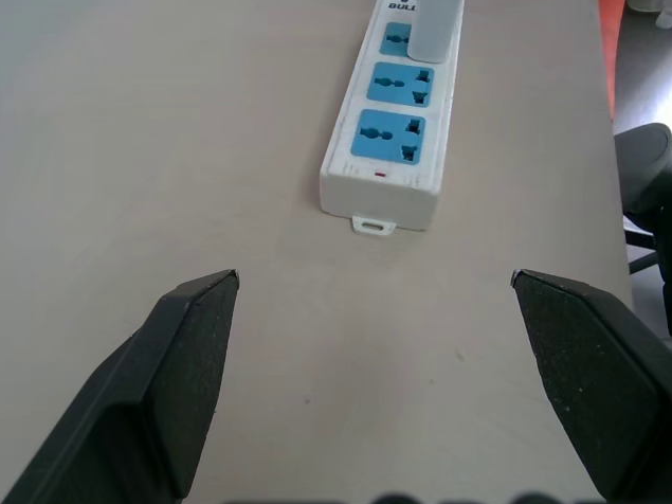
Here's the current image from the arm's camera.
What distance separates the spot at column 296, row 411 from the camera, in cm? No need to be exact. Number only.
16
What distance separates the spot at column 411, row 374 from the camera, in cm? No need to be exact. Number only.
17
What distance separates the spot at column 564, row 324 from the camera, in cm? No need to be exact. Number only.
8
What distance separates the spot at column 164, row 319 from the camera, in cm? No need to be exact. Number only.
7
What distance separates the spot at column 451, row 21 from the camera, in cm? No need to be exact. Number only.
21
